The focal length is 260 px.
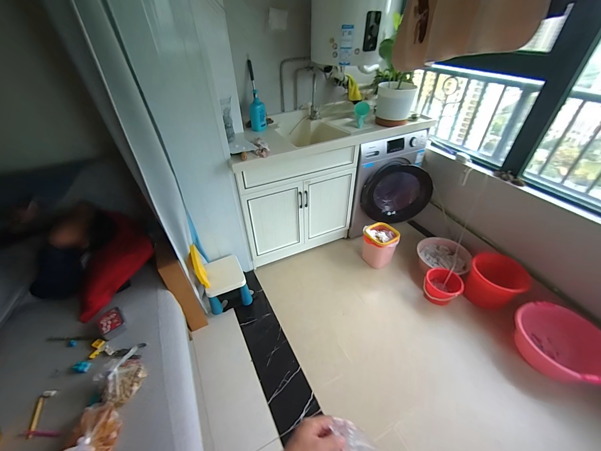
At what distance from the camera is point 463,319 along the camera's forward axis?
5.269 ft

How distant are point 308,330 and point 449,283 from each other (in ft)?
3.145

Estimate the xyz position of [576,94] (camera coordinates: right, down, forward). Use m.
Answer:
(1.407, -0.665, 1.315)

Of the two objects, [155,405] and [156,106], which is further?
[156,106]

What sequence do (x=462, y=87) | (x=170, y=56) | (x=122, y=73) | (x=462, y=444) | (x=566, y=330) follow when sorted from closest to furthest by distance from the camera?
(x=122, y=73)
(x=170, y=56)
(x=462, y=444)
(x=566, y=330)
(x=462, y=87)

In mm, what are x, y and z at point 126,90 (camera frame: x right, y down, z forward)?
(-598, -463, 889)

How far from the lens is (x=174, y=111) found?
1.184 metres

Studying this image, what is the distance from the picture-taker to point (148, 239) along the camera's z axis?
132.1cm

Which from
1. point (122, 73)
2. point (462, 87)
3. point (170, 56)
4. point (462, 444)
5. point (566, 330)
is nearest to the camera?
point (122, 73)

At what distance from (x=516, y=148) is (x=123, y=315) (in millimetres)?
2314

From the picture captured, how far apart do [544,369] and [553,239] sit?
723mm

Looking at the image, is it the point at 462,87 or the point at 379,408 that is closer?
the point at 379,408

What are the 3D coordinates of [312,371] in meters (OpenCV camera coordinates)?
(0.065, 0.802, 1.416)

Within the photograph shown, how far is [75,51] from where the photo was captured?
80.1 centimetres

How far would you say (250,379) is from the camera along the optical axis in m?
1.381

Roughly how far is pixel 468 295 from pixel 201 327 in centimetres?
169.9

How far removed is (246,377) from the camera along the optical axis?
1.394m

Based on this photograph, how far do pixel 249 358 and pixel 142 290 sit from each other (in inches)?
27.68

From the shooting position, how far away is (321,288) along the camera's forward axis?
1.826 meters

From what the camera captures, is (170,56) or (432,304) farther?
(432,304)

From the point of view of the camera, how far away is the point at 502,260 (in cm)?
154.5

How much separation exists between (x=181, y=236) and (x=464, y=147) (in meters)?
2.026

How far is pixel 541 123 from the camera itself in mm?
1423
